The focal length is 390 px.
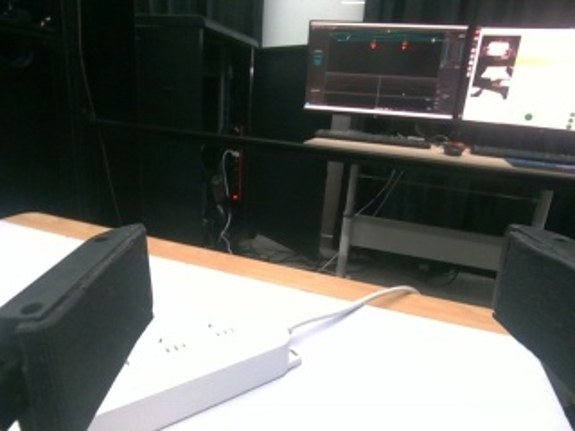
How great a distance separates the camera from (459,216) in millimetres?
2054

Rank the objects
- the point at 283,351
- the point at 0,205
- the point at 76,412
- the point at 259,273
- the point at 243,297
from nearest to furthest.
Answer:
the point at 76,412 < the point at 283,351 < the point at 243,297 < the point at 259,273 < the point at 0,205

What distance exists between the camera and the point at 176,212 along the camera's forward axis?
1.741m

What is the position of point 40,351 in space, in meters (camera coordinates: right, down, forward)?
(-0.035, 0.019, 0.054)

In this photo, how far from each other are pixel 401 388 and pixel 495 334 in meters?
0.159

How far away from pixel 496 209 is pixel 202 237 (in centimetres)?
146.1

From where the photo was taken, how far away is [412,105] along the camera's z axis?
5.201 feet

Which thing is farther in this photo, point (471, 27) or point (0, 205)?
point (471, 27)

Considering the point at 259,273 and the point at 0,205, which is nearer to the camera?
the point at 259,273

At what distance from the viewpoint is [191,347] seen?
29.4cm

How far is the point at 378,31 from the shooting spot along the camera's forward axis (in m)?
1.536

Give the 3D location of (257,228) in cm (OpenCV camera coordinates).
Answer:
(-18.2, 8.2, 238.6)

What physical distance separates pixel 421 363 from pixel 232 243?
6.375 ft

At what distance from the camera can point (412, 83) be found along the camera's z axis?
5.119ft

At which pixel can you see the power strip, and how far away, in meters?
(205,372), 0.272 meters

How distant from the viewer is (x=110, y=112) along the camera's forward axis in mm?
1492

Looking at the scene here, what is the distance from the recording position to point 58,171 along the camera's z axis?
142.0cm

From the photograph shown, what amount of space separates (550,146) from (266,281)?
5.785ft
